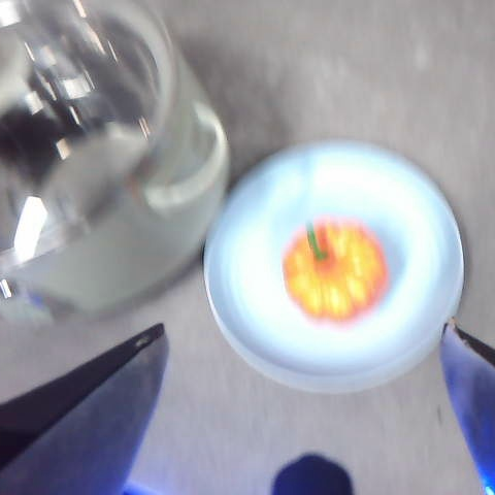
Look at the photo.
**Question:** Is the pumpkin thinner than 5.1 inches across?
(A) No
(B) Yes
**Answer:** B

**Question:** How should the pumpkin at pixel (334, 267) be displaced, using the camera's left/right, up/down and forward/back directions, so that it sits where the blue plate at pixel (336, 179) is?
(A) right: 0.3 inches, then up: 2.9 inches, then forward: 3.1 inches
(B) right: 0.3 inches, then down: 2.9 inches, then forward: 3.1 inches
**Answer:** A

